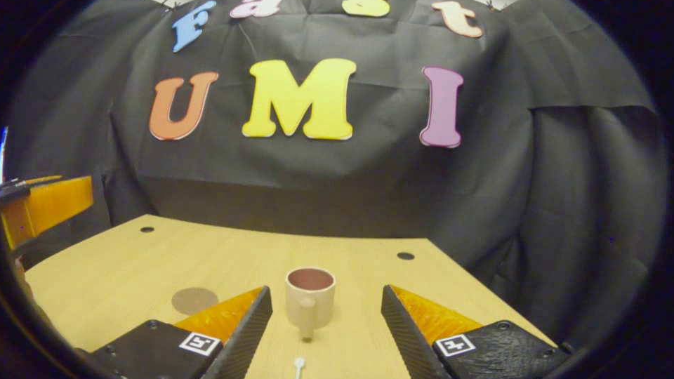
the point at [319, 149] distance from viewpoint: 68 cm.
the point at [296, 122] z distance from camera: 67 cm.
depth of the point at [354, 123]: 67 cm.
more distant: the point at [326, 194] or the point at [390, 344]: The point at [326, 194].
3D distance between the point at [354, 123] and the point at [232, 238]: 56 cm.
the point at [232, 238] depth (from camera): 64 cm.
distance from camera to the point at [353, 248]: 66 cm.
